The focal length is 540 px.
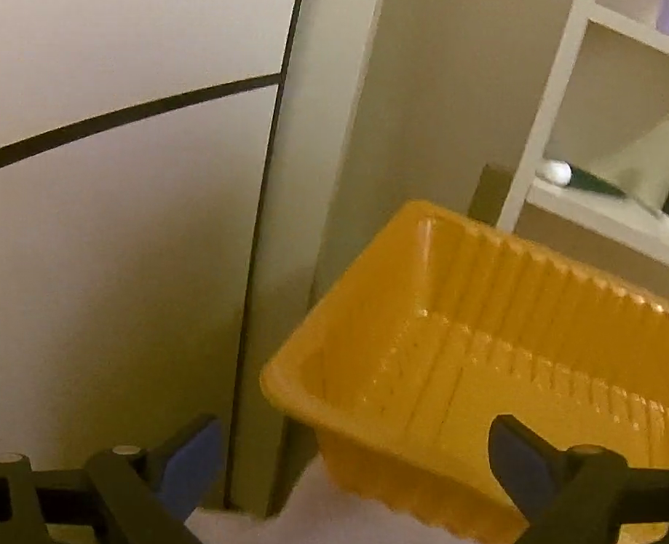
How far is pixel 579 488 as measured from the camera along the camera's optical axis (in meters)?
0.076

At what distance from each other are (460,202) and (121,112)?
30.7 centimetres

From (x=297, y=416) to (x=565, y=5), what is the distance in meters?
0.372

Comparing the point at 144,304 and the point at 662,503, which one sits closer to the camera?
the point at 662,503

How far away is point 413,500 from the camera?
208 millimetres

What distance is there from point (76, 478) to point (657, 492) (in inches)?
3.98

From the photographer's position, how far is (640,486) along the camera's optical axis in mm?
77

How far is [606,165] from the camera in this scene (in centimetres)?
39.9

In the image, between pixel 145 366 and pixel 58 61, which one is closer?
pixel 58 61

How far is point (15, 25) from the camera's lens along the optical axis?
0.663 ft

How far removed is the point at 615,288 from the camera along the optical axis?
313 mm

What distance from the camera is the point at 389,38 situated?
436 millimetres

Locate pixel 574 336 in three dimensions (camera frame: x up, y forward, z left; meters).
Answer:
(-0.041, 0.329, -0.156)

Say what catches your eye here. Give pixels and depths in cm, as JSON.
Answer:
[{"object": "tray", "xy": [520, 340], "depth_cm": 34.2}]

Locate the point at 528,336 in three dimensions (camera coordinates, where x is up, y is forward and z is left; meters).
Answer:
(-0.042, 0.340, -0.127)

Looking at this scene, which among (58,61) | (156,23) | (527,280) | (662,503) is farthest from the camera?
(527,280)

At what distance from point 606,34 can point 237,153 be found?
0.308 m

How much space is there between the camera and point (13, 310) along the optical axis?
0.272 metres
